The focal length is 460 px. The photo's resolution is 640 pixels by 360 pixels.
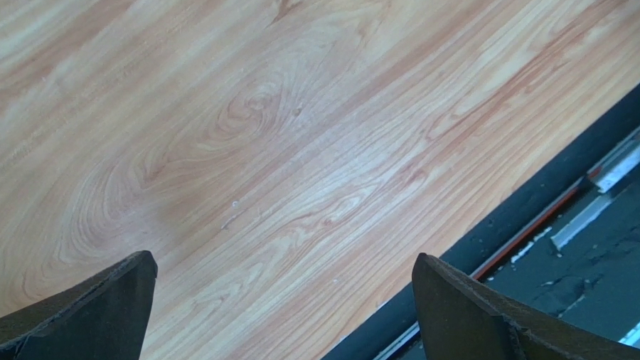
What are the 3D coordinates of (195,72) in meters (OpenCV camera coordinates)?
(-0.079, -0.068, 0.291)

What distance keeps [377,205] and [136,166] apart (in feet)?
0.536

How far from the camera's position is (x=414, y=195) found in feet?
1.091

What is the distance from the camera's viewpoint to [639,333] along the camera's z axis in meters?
0.382

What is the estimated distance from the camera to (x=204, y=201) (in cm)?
29.6

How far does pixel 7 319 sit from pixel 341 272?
25.1cm

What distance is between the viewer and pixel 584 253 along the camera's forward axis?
36.8cm

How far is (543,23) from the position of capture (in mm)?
350

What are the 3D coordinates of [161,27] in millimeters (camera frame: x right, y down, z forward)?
(-98, -94, 284)

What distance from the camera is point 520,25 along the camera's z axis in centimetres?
34.5

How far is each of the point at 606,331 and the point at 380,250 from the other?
20.2 cm

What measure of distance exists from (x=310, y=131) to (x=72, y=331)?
0.775ft

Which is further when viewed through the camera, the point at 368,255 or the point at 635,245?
the point at 635,245

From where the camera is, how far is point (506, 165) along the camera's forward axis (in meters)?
0.349

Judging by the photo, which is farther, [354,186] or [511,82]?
[511,82]

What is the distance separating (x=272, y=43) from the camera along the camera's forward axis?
302 mm
